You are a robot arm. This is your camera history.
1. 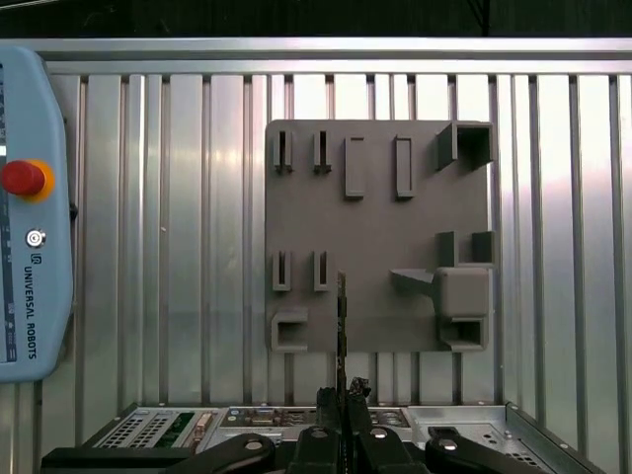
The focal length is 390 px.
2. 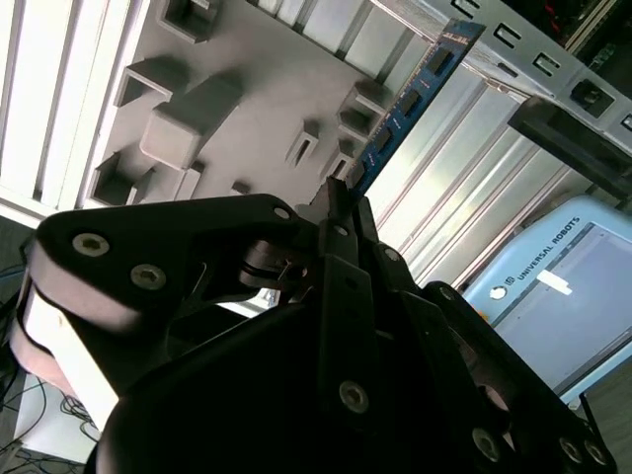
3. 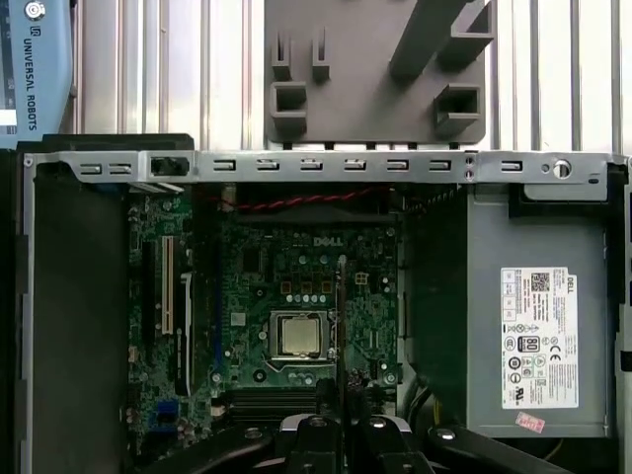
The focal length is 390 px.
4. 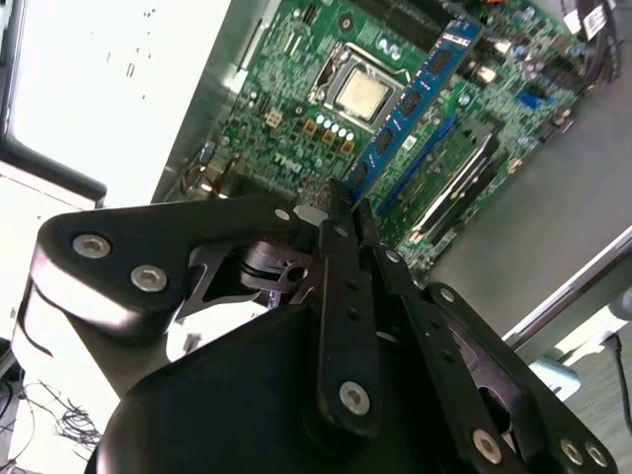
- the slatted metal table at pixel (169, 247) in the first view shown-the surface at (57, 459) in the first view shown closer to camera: surface at (57, 459) in the first view shown
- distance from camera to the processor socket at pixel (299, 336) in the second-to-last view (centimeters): 35
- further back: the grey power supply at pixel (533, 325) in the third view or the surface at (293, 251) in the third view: surface at (293, 251) in the third view
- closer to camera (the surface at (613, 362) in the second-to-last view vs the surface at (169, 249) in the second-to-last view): surface at (613, 362) in the second-to-last view
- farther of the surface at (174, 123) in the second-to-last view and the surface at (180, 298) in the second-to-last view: surface at (174, 123) in the second-to-last view
